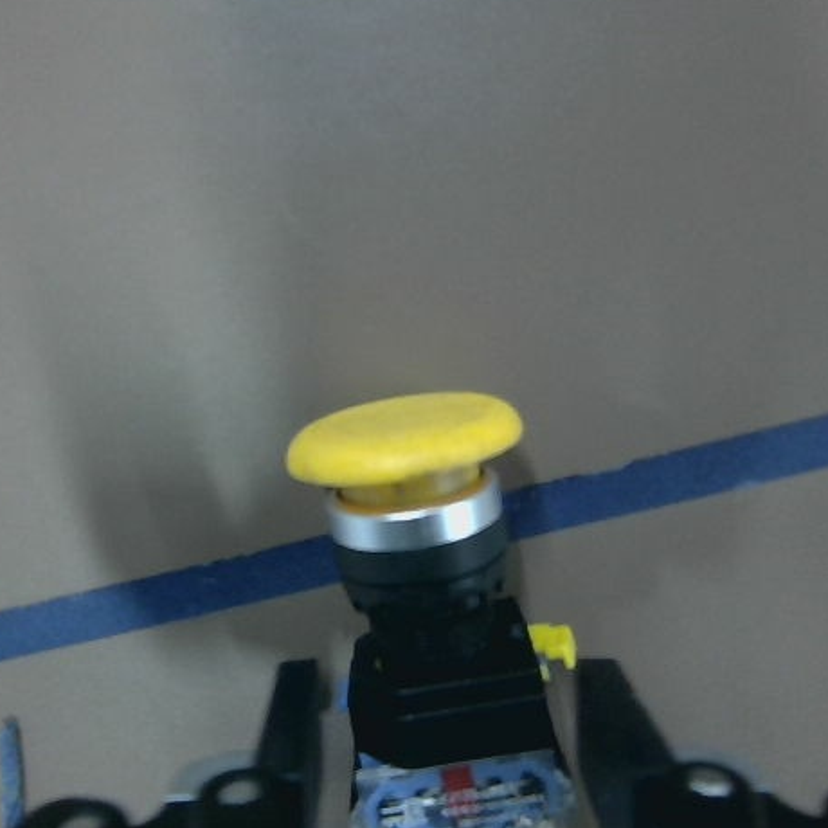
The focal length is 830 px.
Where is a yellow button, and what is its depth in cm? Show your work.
Pixel: (402, 440)
Edges: (289, 456), (521, 422)
Apparent size = sqrt((521 - 289)^2 + (456 - 422)^2) = 234 px
Actual size ≈ 3.7 cm
Depth = focal length * actual size / apparent size = 830 * 3.7 / 234 = 13.1 cm
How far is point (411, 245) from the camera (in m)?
0.152
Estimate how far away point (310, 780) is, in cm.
13.3
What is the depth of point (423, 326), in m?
0.154
